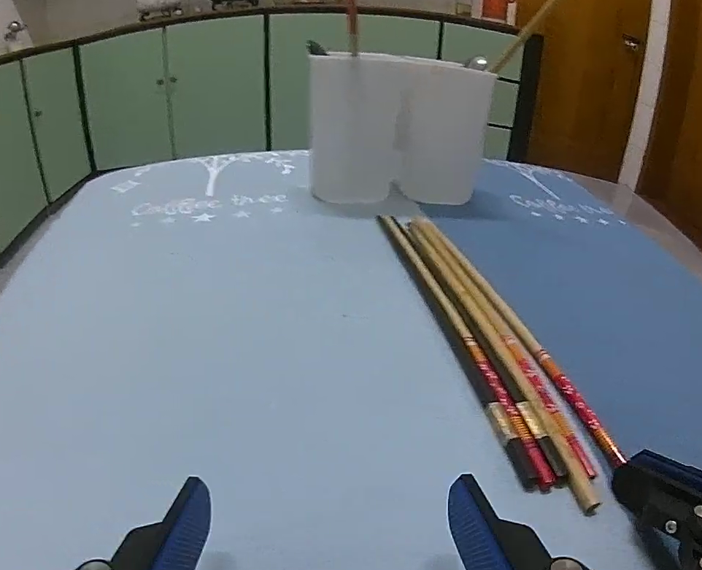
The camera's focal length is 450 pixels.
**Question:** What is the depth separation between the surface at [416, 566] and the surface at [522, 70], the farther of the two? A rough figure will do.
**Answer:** 1637 mm.

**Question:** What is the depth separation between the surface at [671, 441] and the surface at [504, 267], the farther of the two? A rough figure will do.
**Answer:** 123 mm.

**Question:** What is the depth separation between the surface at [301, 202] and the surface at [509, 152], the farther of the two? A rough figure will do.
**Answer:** 1614 mm.

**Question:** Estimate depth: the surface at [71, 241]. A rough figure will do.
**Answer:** 305 mm.

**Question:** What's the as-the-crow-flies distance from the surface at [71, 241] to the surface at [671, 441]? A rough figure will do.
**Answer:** 418 mm.

